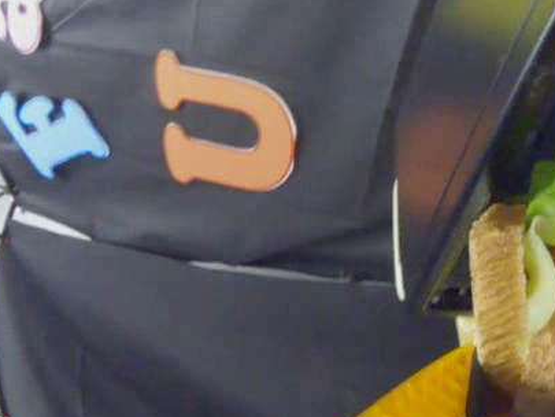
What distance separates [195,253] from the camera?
105.8cm

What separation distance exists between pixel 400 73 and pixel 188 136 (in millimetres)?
425

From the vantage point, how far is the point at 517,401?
10.4 cm

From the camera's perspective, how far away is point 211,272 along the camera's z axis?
1078 mm

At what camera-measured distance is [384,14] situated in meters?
0.547

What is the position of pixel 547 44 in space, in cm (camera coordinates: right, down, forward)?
(8.8, -6.6, 12.0)

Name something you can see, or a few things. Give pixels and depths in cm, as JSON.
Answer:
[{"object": "black cloth wall", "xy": [180, 270], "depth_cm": 108.6}]

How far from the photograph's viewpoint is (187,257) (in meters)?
1.076

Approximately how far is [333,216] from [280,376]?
0.498 meters

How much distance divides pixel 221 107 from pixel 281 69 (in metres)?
0.145

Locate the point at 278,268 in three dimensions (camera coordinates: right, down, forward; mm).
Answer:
(-4, 151, 1012)

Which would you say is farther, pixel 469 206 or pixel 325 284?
pixel 325 284

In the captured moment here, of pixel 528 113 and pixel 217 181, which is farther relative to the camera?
pixel 217 181

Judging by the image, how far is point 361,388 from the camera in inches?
39.18

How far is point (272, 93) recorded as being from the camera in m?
0.701

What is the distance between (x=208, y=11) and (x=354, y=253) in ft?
1.963

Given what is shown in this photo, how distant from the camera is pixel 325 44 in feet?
2.006

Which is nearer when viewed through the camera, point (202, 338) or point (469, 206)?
point (469, 206)
